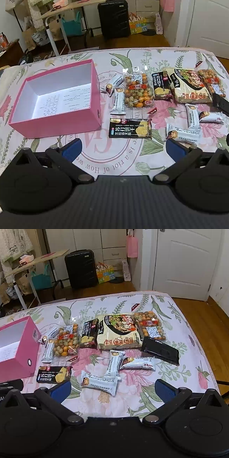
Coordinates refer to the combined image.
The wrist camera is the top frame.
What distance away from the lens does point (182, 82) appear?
0.381 m

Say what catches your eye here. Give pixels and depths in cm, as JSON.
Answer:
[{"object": "black suitcase", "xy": [113, 17], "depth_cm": 129.5}, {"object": "open pink box", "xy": [64, 123], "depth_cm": 33.3}, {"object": "small desk", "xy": [59, 12], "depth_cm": 75.1}, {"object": "floral bedsheet", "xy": [120, 163], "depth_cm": 32.8}, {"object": "black cracker pack", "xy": [130, 128], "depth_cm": 36.0}, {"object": "large beige noodle bag", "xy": [191, 86], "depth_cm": 37.3}]

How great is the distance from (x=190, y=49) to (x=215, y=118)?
445mm

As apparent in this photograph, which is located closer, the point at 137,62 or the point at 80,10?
the point at 137,62

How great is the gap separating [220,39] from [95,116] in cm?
170.9

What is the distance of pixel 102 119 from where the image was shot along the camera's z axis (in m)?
0.406

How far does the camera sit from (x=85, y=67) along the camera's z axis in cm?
42.8

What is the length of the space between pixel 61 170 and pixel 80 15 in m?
1.813

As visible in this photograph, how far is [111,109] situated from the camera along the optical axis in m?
0.403

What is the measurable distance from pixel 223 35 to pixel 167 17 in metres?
0.737

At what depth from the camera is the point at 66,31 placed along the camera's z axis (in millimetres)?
1274

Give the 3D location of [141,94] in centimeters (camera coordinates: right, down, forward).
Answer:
(8.4, -6.2, 40.4)

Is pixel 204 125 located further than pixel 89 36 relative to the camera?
No

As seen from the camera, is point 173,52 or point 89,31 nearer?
point 173,52

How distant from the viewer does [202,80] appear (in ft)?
1.325

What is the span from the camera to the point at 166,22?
51.10 inches

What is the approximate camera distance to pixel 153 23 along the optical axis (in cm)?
151.3

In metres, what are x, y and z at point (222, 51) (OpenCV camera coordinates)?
(1.364, -0.797, 1.102)
